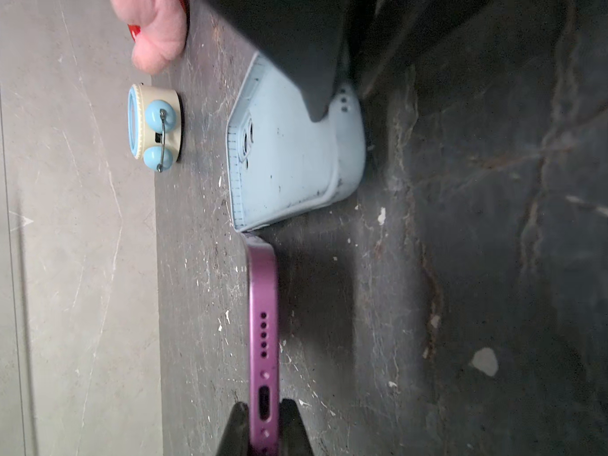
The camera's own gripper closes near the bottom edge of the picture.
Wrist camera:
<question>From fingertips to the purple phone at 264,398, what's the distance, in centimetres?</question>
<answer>Around 2.3 cm, I'd say.</answer>
